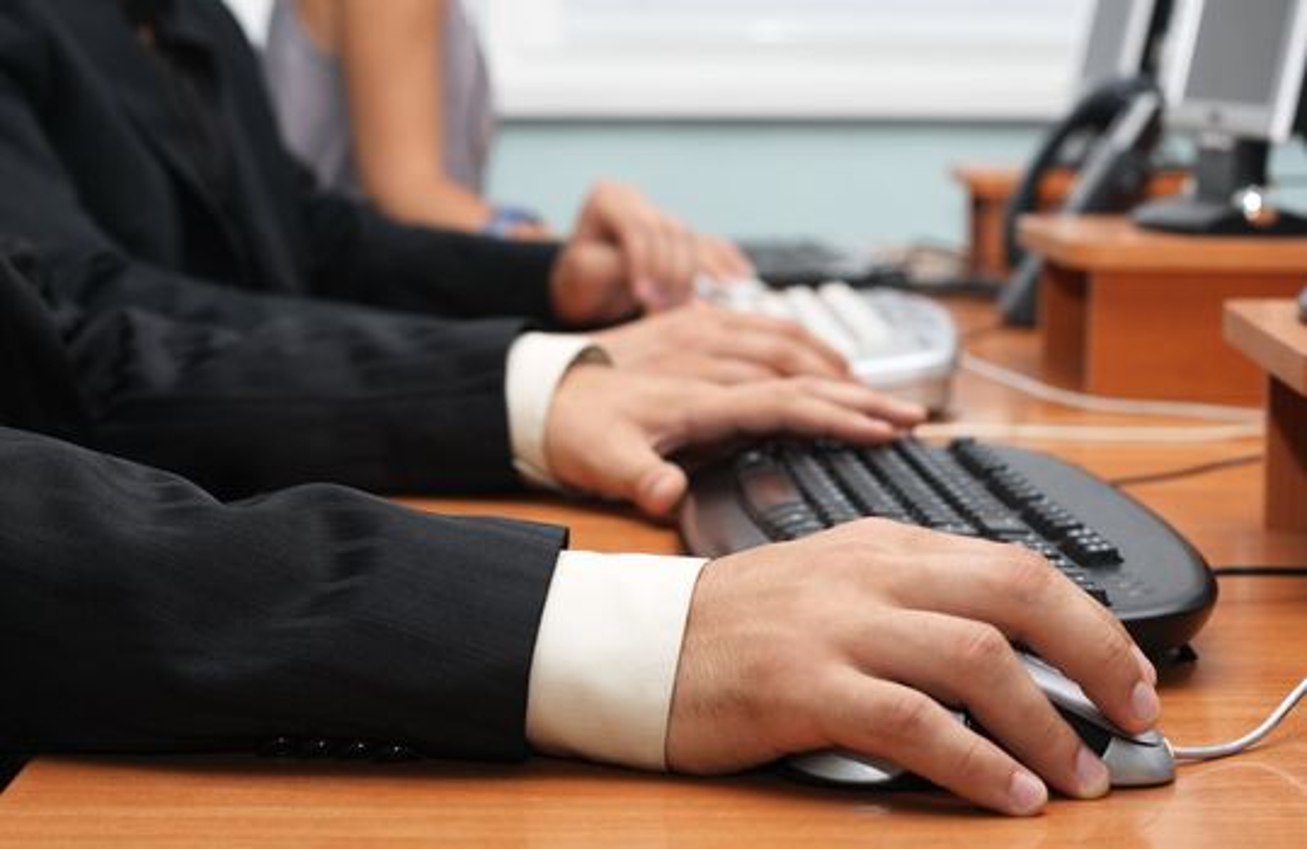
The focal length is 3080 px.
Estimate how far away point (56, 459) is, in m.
1.141
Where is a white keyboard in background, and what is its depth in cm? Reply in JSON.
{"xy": [864, 331], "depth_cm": 169.4}
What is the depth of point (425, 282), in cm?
203.7
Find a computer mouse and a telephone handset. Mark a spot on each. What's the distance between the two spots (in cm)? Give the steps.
Computer mouse: at (1063, 699), depth ≈ 108.4 cm
Telephone handset: at (1097, 173), depth ≈ 212.6 cm
Gap across the image ≈ 31.5 cm
Depth gap = 212.6 - 108.4 = 104.2 cm
Straight-line distance = √(gap across the image² + depth gap²) = √(31.5² + 104.2²) = 108.9 cm
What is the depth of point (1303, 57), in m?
1.831
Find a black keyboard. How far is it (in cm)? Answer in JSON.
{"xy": [963, 508], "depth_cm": 126.5}
